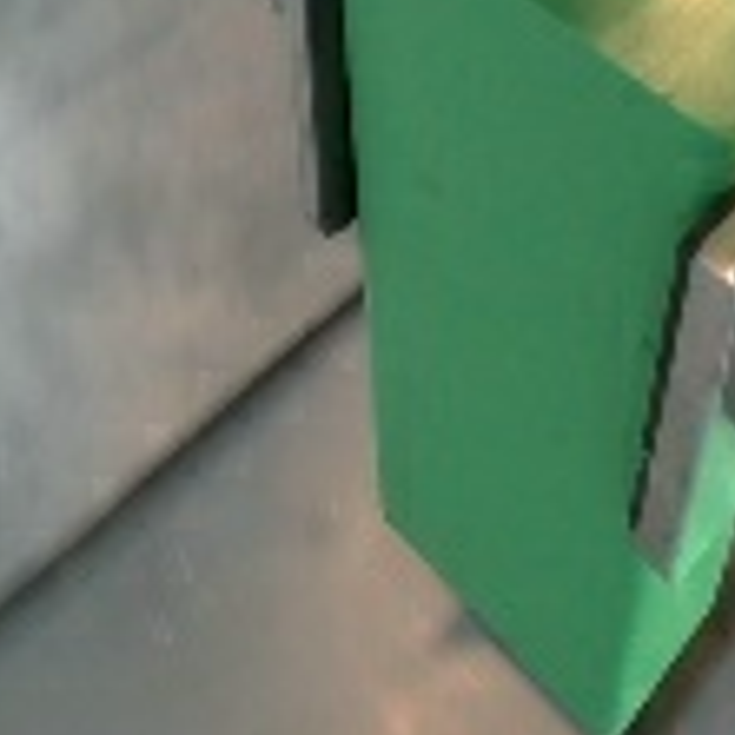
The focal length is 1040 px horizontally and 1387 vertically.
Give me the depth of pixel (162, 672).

417 millimetres

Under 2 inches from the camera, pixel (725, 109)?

no

